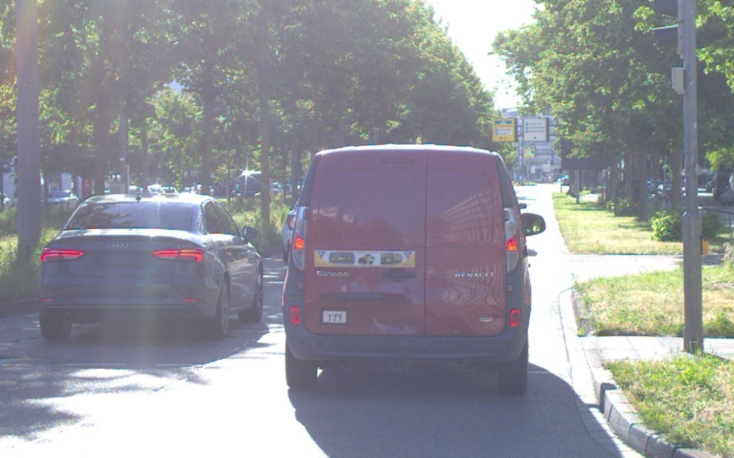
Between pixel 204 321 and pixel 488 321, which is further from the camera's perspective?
pixel 204 321

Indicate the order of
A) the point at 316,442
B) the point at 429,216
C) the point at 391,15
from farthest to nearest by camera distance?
the point at 391,15 → the point at 429,216 → the point at 316,442

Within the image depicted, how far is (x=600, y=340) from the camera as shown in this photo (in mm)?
19620

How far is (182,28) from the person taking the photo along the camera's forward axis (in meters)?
33.5

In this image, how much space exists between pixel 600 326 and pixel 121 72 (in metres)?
13.6

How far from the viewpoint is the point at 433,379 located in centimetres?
1562

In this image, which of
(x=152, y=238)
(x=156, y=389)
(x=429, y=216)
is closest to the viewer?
(x=429, y=216)

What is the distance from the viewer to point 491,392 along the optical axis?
15032mm

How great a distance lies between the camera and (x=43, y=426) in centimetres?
1245

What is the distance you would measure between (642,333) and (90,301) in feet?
18.5

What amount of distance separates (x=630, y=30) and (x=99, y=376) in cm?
3519

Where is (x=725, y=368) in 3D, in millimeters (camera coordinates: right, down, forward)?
(2729, 1055, 15618)

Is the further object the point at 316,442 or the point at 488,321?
the point at 488,321

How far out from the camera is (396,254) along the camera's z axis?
13732 millimetres

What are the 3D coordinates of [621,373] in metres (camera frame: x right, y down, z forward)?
(1.94, 1.10, 15.69)

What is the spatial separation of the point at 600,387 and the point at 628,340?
4.24 metres

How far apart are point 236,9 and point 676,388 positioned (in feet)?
65.7

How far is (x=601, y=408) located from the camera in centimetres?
1399

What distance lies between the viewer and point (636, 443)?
40.8ft

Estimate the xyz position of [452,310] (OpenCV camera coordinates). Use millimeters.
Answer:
(571, 536, 13697)

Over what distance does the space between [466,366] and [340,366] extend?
845mm

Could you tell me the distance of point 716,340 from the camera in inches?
710

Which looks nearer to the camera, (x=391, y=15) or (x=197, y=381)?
(x=197, y=381)
